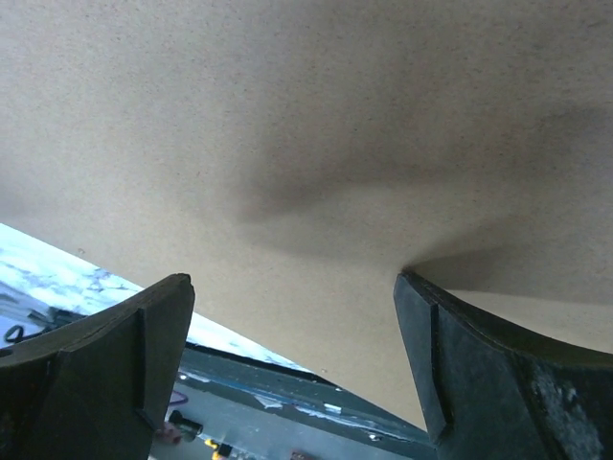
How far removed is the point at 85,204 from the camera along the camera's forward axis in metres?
0.20

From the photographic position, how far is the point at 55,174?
0.630 feet

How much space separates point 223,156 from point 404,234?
2.74 inches

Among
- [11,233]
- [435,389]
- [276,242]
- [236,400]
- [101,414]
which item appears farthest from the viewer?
[236,400]

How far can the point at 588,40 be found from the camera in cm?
7.4

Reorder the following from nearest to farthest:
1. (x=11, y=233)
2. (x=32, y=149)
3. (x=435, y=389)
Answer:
(x=435, y=389)
(x=32, y=149)
(x=11, y=233)

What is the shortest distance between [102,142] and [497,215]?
152 mm

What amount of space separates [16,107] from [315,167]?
5.46 inches

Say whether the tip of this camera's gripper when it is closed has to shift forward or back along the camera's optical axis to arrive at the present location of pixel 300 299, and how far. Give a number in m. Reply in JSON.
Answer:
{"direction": "forward", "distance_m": 0.042}

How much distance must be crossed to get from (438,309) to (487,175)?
1.52 inches

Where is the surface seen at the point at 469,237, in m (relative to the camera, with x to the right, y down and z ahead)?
(0.051, 0.002, 0.119)

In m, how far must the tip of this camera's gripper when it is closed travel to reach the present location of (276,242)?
0.02

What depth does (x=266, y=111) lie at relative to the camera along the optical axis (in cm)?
11.3

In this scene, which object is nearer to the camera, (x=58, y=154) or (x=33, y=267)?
(x=58, y=154)

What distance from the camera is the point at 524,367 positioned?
6.2cm

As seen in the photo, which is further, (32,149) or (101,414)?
(32,149)

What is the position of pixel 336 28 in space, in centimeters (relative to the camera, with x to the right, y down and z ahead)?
(0.6, -4.8, 8.8)

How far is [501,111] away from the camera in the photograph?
0.09 metres

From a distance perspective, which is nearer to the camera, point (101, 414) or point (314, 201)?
point (101, 414)

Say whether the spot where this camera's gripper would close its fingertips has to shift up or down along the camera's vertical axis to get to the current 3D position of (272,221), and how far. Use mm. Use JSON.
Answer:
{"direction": "up", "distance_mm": 24}

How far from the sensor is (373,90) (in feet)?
0.31

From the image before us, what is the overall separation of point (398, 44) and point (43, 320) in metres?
0.59

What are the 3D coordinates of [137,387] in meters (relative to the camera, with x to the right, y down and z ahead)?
(-0.046, 0.041, 0.099)

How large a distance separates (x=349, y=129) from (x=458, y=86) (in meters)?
0.03

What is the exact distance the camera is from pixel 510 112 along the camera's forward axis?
0.287 ft

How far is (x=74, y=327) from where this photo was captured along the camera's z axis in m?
0.09

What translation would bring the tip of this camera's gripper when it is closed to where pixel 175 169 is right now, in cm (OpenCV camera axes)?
(-4.8, -4.5, 0.2)
